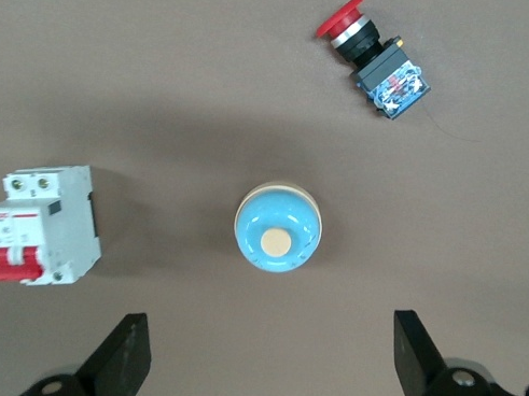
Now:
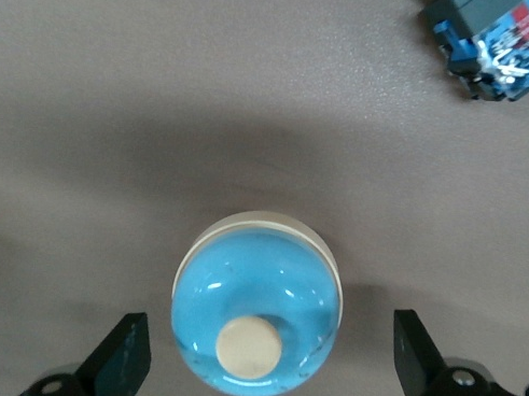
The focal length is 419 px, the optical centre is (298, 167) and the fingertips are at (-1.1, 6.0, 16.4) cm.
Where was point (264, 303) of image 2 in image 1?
[282, 223]
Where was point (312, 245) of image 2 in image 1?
[304, 196]
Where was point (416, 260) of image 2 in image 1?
[361, 203]
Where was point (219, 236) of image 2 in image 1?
[257, 194]
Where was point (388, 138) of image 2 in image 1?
[340, 137]
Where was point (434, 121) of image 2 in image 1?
[363, 127]
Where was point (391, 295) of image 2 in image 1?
[349, 222]
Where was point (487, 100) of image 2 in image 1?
[386, 117]
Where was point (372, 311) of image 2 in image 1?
[339, 232]
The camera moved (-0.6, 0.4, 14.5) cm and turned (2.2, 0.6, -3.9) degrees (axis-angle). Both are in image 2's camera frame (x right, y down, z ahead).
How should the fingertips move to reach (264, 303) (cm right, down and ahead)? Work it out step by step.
In image 1: (282, 223)
Lens distortion: small
Without the rotation = (282, 223) rotated by (-2.2, -0.6, 3.9) degrees = (273, 238)
Shift in y = 238 - 303 = -65 px
Pixels from centre = 238 - 167 = 71 px
Depth = (focal length × move down - pixels from centre × move ahead) / shift = (419 × 0.4 - 71 × 14.5) / (-65) = (167.6 - 1029.5) / (-65) = -861.9 / (-65) = 13.3 cm
Right of the camera = (x - centre x) × depth / focal length = (264 - 298) × 13.3 / 419 = -1.1 cm
Down from the camera = (y - centre y) × depth / focal length = (303 - 167) × 13.3 / 419 = 4.3 cm
Offset = (right, down, depth) - fingertips = (-1.1, 4.3, 13.3) - (-1.1, 6.0, 16.4) = (0.0, -1.7, -3.1) cm
Would closing now pinch that exact spot? no
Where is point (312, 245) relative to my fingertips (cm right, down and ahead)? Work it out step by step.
In image 1: (304, 196)
Lens distortion: small
Without the rotation = (304, 196) rotated by (-2.2, -0.6, 3.9) degrees = (297, 212)
Shift in y = 212 - 245 = -33 px
Pixels from centre = 212 - 167 = 45 px
Depth = (focal length × move down - pixels from centre × move ahead) / shift = (419 × 0.4 - 45 × 14.5) / (-33) = (167.6 - 652.5) / (-33) = -484.9 / (-33) = 14.7 cm
Right of the camera = (x - centre x) × depth / focal length = (312 - 298) × 14.7 / 419 = 0.5 cm
Down from the camera = (y - centre y) × depth / focal length = (245 - 167) × 14.7 / 419 = 2.7 cm
Offset = (right, down, depth) - fingertips = (0.5, 2.7, 14.7) - (-1.1, 6.0, 16.4) = (1.6, -3.3, -1.7) cm
Would closing now pinch that exact spot? no
